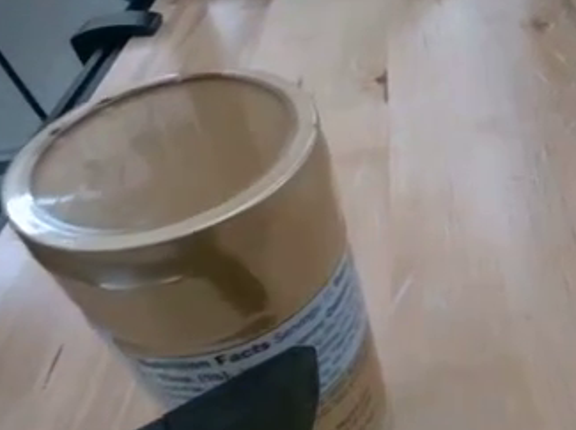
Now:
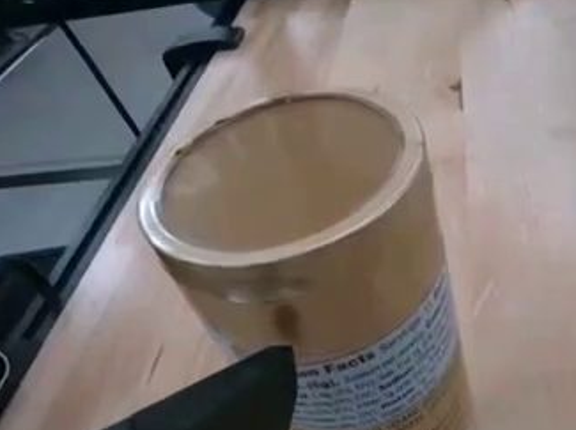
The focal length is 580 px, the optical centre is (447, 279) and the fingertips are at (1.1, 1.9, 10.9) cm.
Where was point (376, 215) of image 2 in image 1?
[264, 195]
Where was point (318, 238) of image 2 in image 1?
[201, 219]
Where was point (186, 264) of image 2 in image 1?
[55, 250]
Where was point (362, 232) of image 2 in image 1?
[248, 213]
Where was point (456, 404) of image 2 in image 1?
[366, 397]
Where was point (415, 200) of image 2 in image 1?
[307, 181]
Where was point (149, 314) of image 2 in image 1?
[47, 310]
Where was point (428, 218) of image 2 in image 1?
[323, 200]
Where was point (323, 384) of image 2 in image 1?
[216, 377]
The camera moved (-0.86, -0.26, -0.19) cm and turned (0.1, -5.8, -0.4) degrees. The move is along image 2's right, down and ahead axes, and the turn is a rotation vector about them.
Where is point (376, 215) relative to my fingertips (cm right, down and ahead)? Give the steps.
Same point in image 1: (264, 195)
Lens distortion: small
With the camera's turn undone = (264, 195) rotated by (-0.1, 5.8, 0.4) degrees = (327, 197)
Disparity in x = 327 - 376 = -49 px
Pixels from centre = 327 - 447 = -120 px
Depth = (focal length * move right - pixels from centre * move ahead) / disparity = (580 * (-0.86) - (-120) * (-0.19)) / (-49) = (-498.8 - 22.8) / (-49) = -521.6 / (-49) = 10.6 cm
Right of the camera = (x - centre x) * depth / focal length = (376 - 447) * 10.6 / 580 = -1.3 cm
Down from the camera = (y - centre y) * depth / focal length = (215 - 279) * 10.6 / 580 = -1.2 cm
Offset = (right, down, depth) - fingertips = (-1.3, -1.2, 10.6) - (1.1, 1.9, 10.9) = (-2.4, -3.1, -0.3) cm
Is that point where the fingertips would close? no
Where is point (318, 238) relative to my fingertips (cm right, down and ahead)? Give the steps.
Same point in image 1: (201, 219)
Lens distortion: small
With the camera's turn undone = (201, 219) rotated by (-0.1, 5.8, 0.4) degrees = (268, 221)
Disparity in x = 268 - 318 = -50 px
Pixels from centre = 268 - 447 = -179 px
Depth = (focal length * move right - pixels from centre * move ahead) / disparity = (580 * (-0.86) - (-179) * (-0.19)) / (-50) = (-498.8 - 34.01) / (-50) = -532.81 / (-50) = 10.7 cm
Right of the camera = (x - centre x) * depth / focal length = (318 - 447) * 10.7 / 580 = -2.4 cm
Down from the camera = (y - centre y) * depth / focal length = (238 - 279) * 10.7 / 580 = -0.8 cm
Offset = (right, down, depth) - fingertips = (-2.4, -0.8, 10.7) - (1.1, 1.9, 10.9) = (-3.5, -2.7, -0.2) cm
Is that point where the fingertips would close? no
